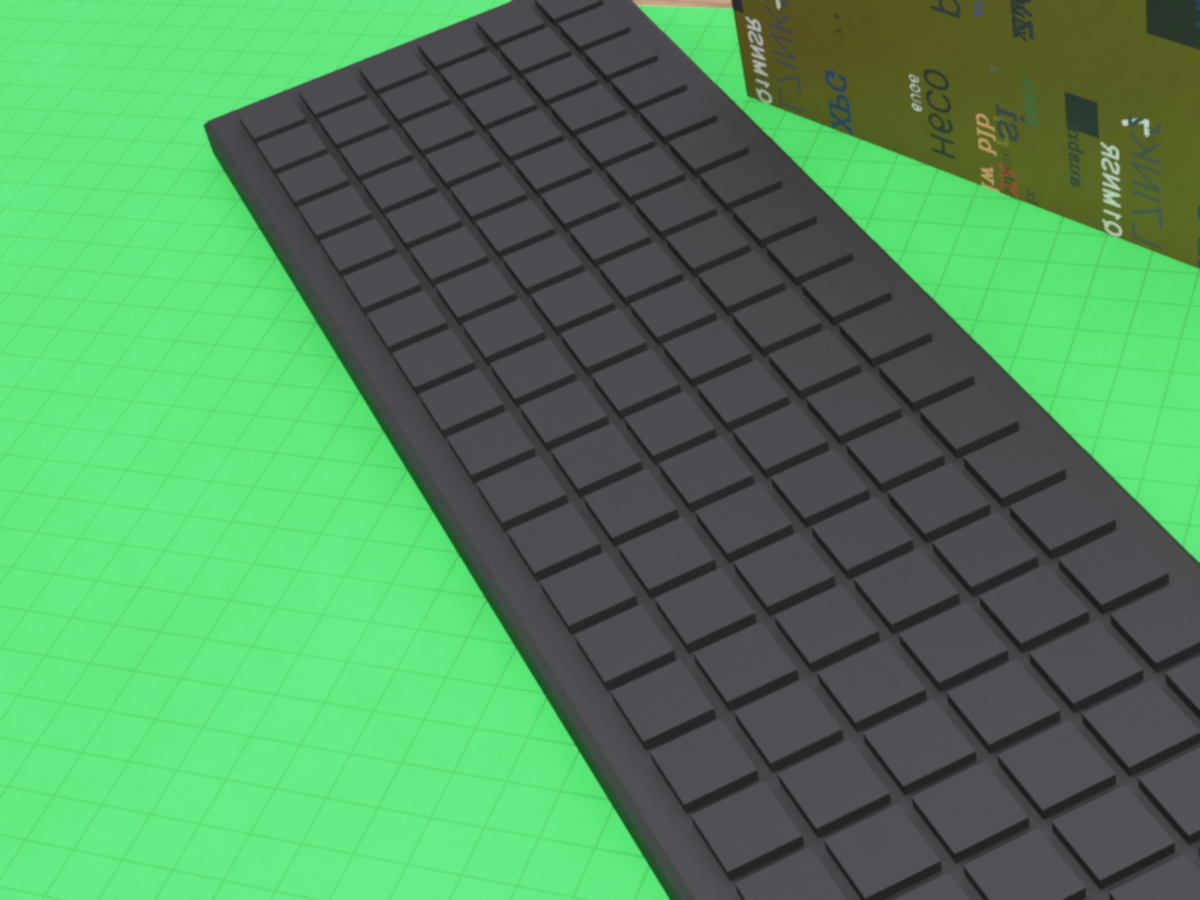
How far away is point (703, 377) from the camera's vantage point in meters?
0.54

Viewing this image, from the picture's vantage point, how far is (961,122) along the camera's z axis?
0.59m

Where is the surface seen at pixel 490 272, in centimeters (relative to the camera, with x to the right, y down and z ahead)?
(-2.8, -4.5, 58.4)

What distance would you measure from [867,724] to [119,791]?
0.17m

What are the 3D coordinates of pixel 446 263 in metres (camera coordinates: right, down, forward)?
(-0.040, -0.048, 0.591)

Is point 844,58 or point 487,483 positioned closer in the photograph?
point 487,483

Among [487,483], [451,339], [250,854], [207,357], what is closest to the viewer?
[250,854]

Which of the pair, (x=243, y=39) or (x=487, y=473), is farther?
(x=243, y=39)

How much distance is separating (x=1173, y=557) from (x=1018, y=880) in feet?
0.29

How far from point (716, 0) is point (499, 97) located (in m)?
1.39

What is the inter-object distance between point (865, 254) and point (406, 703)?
0.16 meters

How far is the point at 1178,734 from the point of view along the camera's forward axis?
43.5 centimetres

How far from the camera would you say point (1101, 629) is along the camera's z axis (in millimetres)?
458

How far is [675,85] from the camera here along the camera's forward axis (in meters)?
0.63

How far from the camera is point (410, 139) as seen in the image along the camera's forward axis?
0.64 metres

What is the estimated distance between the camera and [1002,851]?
42.3cm

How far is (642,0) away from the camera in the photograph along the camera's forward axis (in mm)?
2014

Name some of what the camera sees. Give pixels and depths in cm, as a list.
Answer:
- keyboard (736, 477): 51.1 cm
